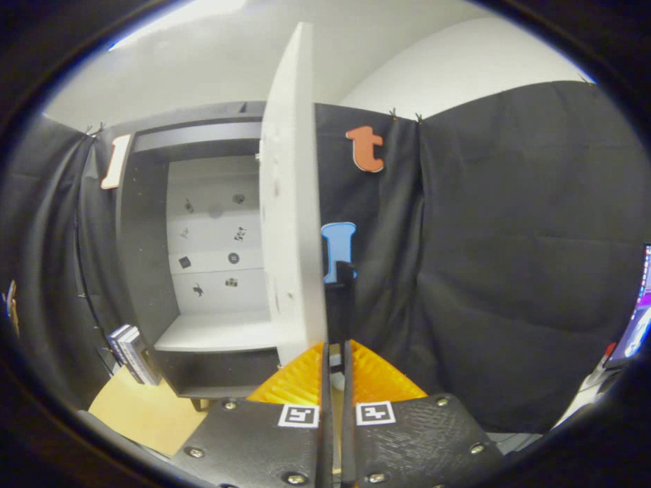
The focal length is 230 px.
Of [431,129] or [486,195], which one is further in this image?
[431,129]

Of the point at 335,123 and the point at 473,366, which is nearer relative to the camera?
the point at 473,366

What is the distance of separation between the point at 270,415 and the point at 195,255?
75.2 cm

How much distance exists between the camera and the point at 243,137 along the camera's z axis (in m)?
0.480

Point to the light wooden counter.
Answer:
(144, 412)

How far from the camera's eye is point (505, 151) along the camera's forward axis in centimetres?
55.8

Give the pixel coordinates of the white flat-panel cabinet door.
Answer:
(290, 203)

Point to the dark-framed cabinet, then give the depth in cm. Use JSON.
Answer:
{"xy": [144, 259], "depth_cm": 46.1}

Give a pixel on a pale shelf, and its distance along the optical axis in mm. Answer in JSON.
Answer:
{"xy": [214, 331], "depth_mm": 529}

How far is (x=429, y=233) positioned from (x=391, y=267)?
262mm

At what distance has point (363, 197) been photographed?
104.5 cm

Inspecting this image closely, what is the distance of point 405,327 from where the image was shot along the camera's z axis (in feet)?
3.680

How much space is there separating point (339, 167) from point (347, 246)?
1.364 ft

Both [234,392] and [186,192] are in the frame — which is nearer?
[234,392]

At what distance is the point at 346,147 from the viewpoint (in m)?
1.004

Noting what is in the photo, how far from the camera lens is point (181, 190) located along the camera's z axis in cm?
66.7

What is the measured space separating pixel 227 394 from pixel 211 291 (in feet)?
1.280

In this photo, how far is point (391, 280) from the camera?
107.3 cm

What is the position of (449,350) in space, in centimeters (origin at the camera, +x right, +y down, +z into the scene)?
(55.9, 54.9, 82.2)

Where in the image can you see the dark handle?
(342, 300)

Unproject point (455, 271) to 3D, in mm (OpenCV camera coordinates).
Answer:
(542, 129, 839)

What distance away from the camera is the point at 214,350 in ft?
1.427
